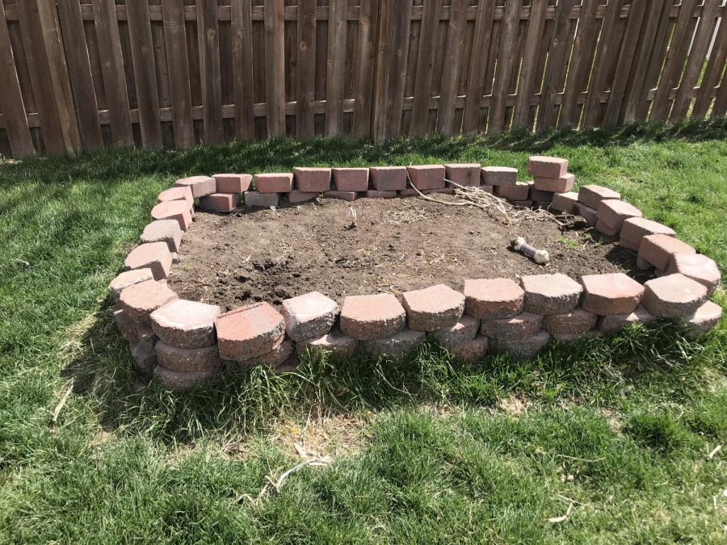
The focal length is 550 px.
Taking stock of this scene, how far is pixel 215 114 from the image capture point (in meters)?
6.09

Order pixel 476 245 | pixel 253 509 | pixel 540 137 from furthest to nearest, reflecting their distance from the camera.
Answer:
pixel 540 137
pixel 476 245
pixel 253 509

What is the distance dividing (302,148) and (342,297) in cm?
336

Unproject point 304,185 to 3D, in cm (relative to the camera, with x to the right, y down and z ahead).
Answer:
(-49, -72, 455)

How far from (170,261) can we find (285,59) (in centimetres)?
356

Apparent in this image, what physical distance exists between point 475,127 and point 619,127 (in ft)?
6.89

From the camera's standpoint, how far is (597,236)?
4.12 metres

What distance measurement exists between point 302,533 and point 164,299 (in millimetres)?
1367

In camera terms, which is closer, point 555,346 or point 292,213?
point 555,346

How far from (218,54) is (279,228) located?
2.80 m

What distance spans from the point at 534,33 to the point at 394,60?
6.21 feet

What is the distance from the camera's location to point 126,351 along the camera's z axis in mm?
2971

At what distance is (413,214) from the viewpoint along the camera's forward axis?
4.41 metres

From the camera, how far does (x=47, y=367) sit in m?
2.93

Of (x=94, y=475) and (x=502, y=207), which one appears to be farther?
(x=502, y=207)

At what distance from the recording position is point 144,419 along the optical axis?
8.54ft

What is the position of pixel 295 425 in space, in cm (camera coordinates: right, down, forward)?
(-33, 74, 265)

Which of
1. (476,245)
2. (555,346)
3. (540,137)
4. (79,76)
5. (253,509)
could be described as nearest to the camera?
(253,509)

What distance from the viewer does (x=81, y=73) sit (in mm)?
5617

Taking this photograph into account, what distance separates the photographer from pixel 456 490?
2324 mm

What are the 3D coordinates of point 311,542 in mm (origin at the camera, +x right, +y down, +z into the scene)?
(-197, 1021, 2076)

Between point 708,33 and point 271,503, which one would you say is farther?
point 708,33

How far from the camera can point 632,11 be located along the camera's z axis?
7.02 m
